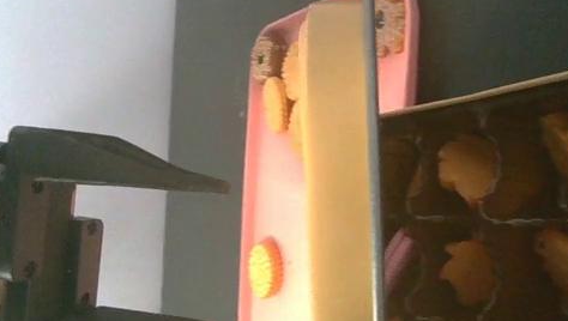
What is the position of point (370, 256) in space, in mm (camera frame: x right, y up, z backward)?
(15, -17, -89)

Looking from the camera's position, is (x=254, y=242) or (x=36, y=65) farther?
(x=36, y=65)

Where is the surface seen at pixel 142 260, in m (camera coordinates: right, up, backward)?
(-0.227, -0.161, -0.851)

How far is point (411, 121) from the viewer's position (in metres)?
0.225

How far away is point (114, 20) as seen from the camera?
0.816 m

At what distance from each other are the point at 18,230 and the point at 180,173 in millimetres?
75

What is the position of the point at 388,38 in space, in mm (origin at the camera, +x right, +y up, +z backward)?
(62, 72, -305)

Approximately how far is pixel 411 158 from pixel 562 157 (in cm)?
7.4

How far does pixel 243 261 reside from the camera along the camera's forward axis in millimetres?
480

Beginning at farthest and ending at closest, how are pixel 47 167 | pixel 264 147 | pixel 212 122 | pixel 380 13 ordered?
pixel 212 122 > pixel 264 147 > pixel 380 13 > pixel 47 167

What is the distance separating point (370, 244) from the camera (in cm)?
8.9

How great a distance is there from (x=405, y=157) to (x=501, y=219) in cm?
5.5

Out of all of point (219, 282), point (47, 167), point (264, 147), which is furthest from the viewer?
point (219, 282)

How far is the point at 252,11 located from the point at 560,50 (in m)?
0.354

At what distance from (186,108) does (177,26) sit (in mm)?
139

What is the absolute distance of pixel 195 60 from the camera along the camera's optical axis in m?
0.677

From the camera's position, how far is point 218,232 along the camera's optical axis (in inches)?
22.81

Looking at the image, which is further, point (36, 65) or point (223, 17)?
point (36, 65)

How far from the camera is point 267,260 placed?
432mm

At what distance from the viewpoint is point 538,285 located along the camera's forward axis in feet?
0.614

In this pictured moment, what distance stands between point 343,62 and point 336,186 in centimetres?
2.2

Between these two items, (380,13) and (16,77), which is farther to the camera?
(16,77)

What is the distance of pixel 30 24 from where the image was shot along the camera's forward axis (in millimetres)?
765
